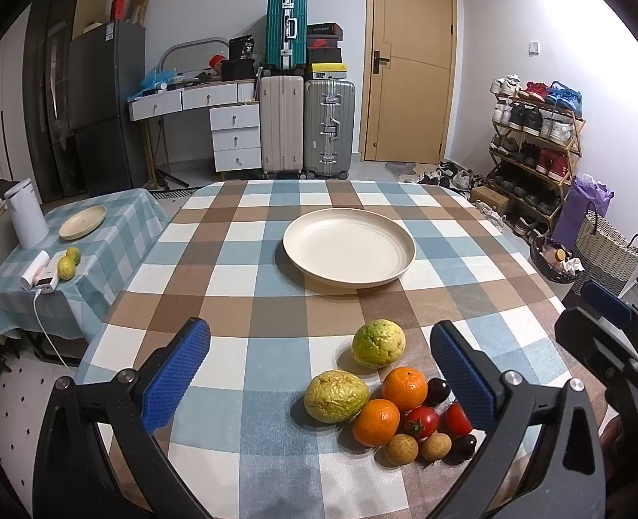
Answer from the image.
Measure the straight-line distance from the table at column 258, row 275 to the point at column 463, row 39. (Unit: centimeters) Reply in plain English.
The 3D distance between the table at column 258, row 275 and the point at column 463, row 39 comes to 298.0 centimeters.
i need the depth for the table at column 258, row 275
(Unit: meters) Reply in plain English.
From the lens, the table at column 258, row 275 is about 0.359 meters away.
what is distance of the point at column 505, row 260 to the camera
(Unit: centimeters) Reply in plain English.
The distance between the lens and the point at column 505, row 260 is 40.2 centimeters.
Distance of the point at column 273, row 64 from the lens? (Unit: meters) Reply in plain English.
The distance between the lens and the point at column 273, row 64 is 1.411 meters.
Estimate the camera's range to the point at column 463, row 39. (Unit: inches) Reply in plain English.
Relative to the camera, the point at column 463, row 39 sits at a depth of 64.8 inches.
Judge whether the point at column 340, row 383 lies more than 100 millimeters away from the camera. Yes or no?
Yes
